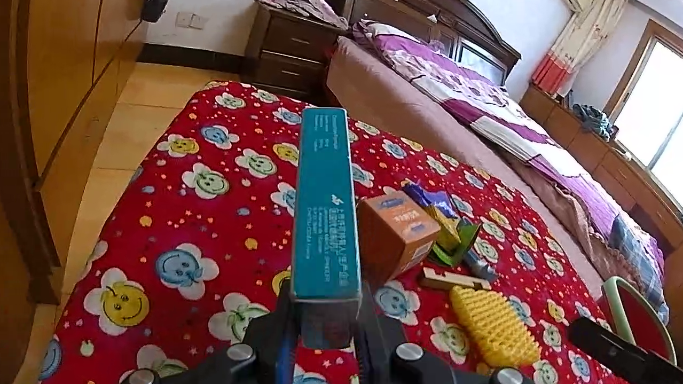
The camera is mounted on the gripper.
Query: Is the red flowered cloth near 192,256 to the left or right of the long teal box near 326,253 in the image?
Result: left
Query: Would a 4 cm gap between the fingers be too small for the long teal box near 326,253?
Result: No
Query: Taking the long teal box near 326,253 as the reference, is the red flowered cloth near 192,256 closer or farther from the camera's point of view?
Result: farther
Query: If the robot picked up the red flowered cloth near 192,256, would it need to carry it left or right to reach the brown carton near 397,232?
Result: right
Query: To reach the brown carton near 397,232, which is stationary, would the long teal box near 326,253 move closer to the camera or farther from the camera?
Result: farther
